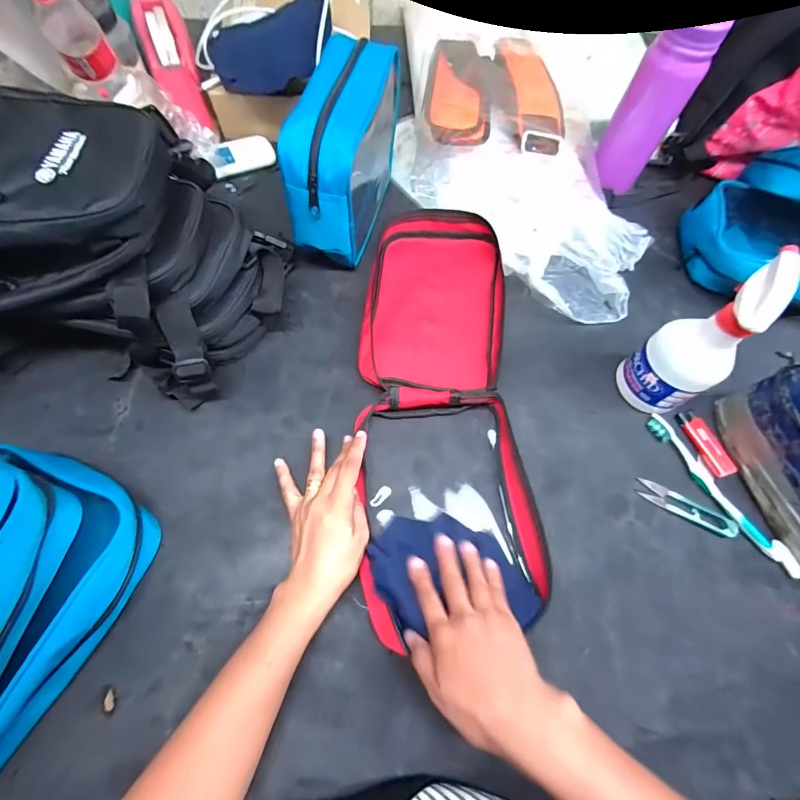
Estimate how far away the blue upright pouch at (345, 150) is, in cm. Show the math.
Edges: (362, 39), (312, 250)
Real span ≈ 27.7 cm
Apparent span = √((362 − 312)² + (250 − 39)²) = 217 px
Focal length ≈ 400 px
Distance from the camera = focal length × real span / apparent span = 400 × 27.7 / 217 = 51.1 cm
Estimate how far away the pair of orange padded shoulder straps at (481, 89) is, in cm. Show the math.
Edges: (423, 99), (560, 99)
Real span ≈ 20.0 cm
Apparent span = 560 − 423 = 137 px
Distance from the camera = focal length × real span / apparent span = 400 × 20.0 / 137 = 58.4 cm
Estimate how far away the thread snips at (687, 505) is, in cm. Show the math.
Edges: (637, 482), (738, 532)
Real span ≈ 12.2 cm
Apparent span = √((738 − 637)² + (532 − 482)²) = 113 px
Distance from the camera = focal length × real span / apparent span = 400 × 12.2 / 113 = 43.2 cm
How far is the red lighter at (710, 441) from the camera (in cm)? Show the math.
Edges: (685, 412), (728, 476)
Real span ≈ 8.9 cm
Apparent span = √((728 − 685)² + (476 − 412)²) = 77 px
Distance from the camera = focal length × real span / apparent span = 400 × 8.9 / 77 = 46.2 cm
